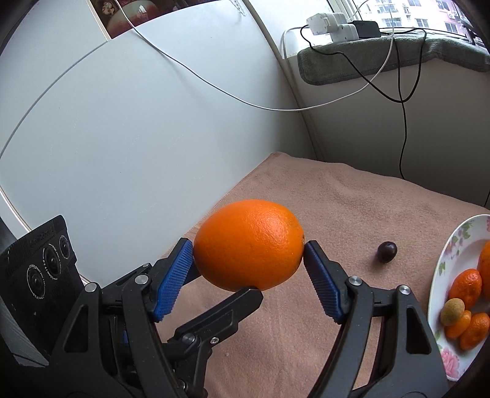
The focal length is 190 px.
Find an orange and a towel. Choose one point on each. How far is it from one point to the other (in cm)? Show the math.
Orange: at (250, 245), depth ≈ 9.7 cm
Towel: at (337, 214), depth ≈ 23.3 cm
Offset across the image ≈ 12.1 cm
Depth offset = 23.3 - 9.7 = 13.6 cm
Distance = √(offset across the image² + depth offset²) = √(12.1² + 13.6²) = 18.2 cm
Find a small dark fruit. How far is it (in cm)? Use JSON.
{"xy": [387, 251], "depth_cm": 14.5}
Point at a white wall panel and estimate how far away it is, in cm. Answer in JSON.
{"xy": [122, 137], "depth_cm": 23.7}
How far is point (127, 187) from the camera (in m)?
0.262
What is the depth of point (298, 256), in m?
0.104
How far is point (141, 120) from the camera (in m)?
0.248
